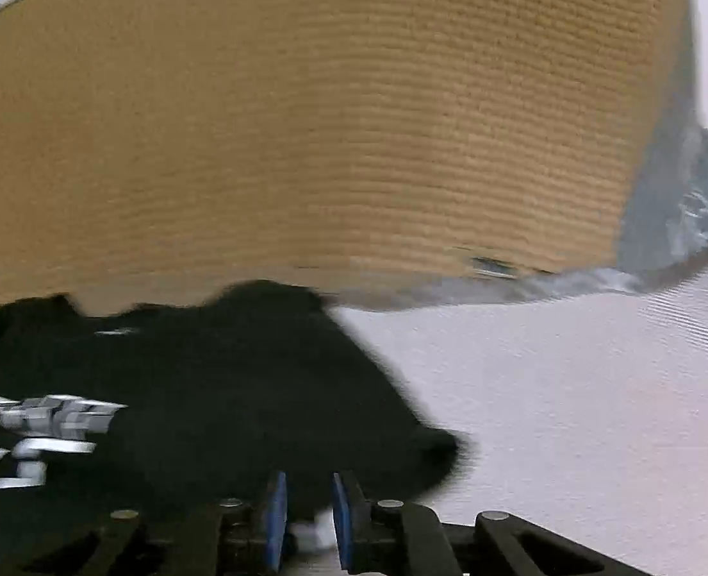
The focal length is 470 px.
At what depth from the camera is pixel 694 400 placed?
27.5 cm

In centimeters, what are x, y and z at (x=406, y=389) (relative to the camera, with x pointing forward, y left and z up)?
(31.9, -3.6, -6.7)

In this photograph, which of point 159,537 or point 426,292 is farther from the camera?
point 426,292

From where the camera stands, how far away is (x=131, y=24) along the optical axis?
0.37 meters

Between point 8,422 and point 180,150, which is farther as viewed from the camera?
point 180,150

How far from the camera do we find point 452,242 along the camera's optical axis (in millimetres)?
404

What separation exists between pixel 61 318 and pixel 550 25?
0.54 metres

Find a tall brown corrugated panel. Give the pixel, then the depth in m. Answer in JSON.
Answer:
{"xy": [277, 123], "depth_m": 0.393}

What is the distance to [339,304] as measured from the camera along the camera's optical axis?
0.41 meters

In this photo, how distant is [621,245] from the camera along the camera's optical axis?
1.285 feet

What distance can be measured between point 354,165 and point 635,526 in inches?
13.12

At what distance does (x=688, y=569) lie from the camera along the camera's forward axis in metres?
0.18

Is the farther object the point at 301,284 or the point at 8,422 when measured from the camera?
the point at 301,284

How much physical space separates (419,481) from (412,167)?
0.25 m

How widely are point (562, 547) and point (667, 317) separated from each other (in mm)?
373

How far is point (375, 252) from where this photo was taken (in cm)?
41.2

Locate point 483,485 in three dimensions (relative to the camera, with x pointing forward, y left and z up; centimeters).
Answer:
(24.7, -7.5, -10.6)

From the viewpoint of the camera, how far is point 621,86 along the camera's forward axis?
0.36m
